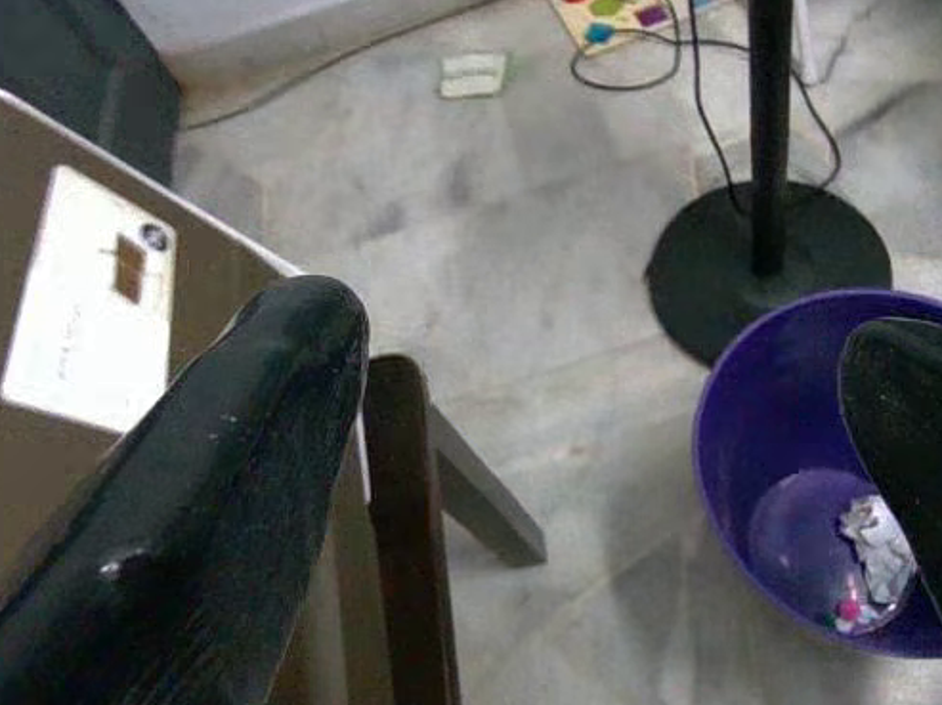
[INFO] the paper at column 92, row 323 breadth: 5.1 centimetres
[INFO] the paper at column 92, row 323 z-depth: 26.2 centimetres
